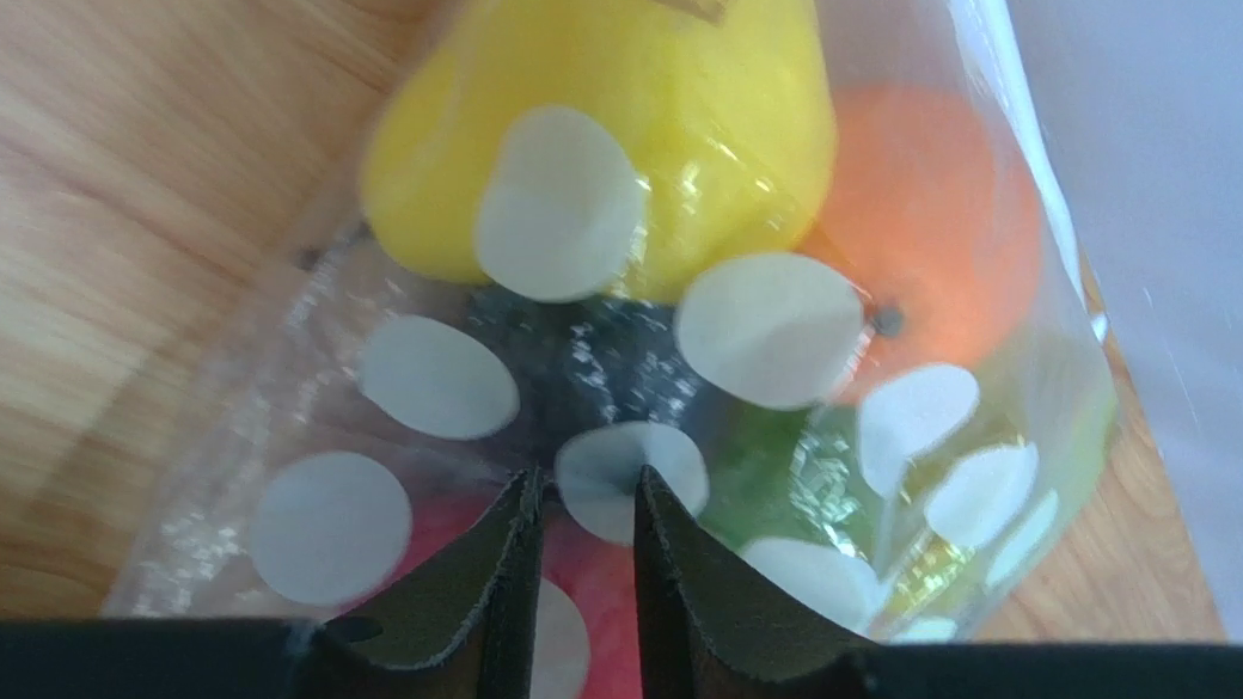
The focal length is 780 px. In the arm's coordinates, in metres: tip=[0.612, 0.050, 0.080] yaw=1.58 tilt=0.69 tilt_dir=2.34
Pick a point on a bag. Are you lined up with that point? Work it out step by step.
Bag: pixel (674, 253)
Spot straight below the gripper: (589, 477)
Offset right in the image ≈ 0.007 m
Offset up in the image ≈ 0.046 m
Image right, in the arm's axes = (cos(yaw), sin(yaw)) = (cos(1.58), sin(1.58)) = (-0.009, 1.000)
Image up, in the arm's axes = (-sin(yaw), cos(yaw)) = (-1.000, -0.009)
Move = offset right × image right + offset up × image up = 0.007 × (-0.009, 1.000) + 0.046 × (-1.000, -0.009) = (-0.046, 0.007) m
New position = tip + move = (0.612, 0.050) + (-0.046, 0.007) = (0.566, 0.057) m
Distance to move = √((-0.046)² + 0.007²) = 0.047 m
Lined up (within 0.02 m)? 0.047 ≥ 0.02, so no
